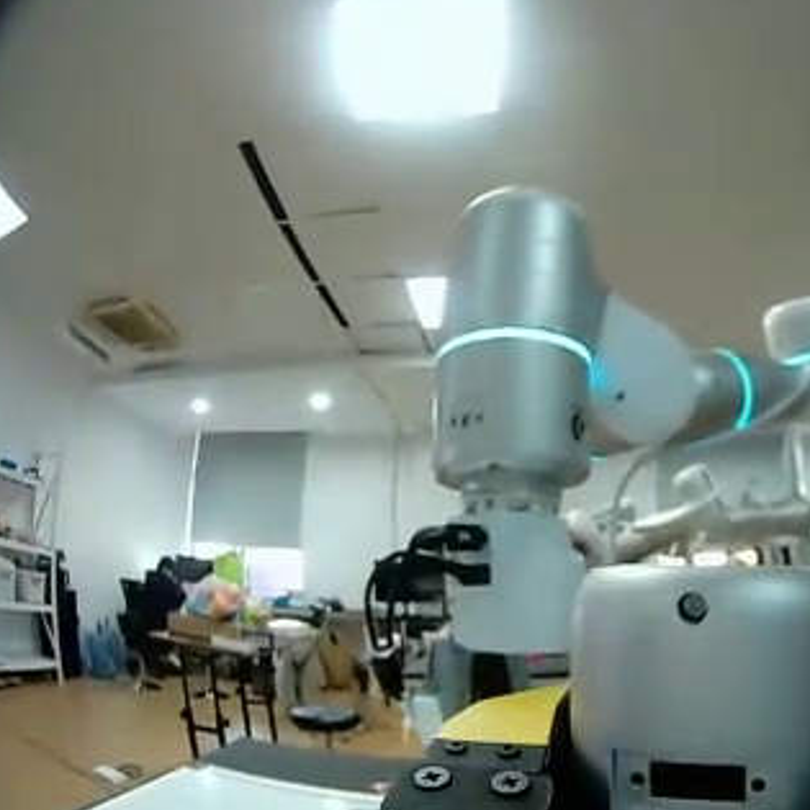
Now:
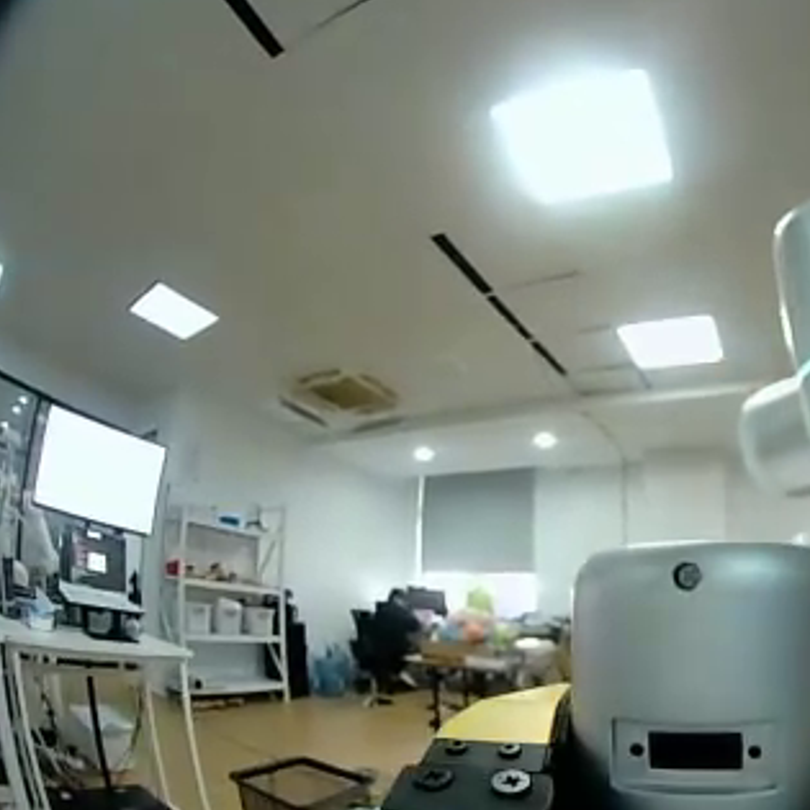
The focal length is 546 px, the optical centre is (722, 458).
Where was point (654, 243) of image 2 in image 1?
[461, 184]
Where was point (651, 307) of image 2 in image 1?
[445, 259]
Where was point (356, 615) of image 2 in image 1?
[125, 586]
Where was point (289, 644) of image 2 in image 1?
[61, 615]
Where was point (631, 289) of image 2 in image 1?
[428, 235]
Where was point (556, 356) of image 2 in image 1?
[341, 305]
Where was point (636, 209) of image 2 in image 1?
[451, 142]
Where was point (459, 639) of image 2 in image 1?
[206, 614]
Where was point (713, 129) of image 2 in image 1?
[554, 65]
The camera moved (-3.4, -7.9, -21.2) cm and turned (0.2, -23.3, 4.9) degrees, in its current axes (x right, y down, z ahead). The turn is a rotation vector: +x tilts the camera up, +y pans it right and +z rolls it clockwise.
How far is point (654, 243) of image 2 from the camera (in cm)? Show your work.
Same point in image 1: (461, 184)
Lens distortion: too large to triangulate
Estimated depth ≈ 254.6 cm
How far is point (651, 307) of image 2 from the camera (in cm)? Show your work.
Same point in image 1: (445, 259)
Lens distortion: too large to triangulate
Estimated depth ≈ 312.9 cm
